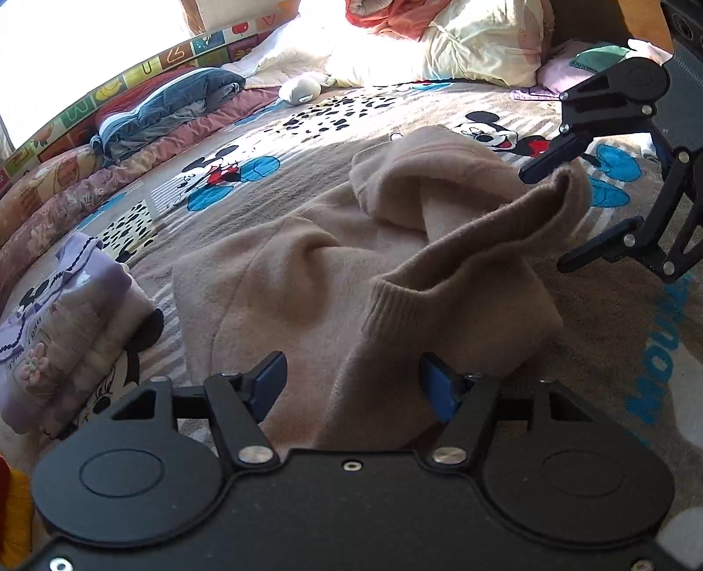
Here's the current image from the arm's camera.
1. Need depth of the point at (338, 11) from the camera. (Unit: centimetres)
67
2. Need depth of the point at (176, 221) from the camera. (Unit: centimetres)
48
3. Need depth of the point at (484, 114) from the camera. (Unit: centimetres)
49
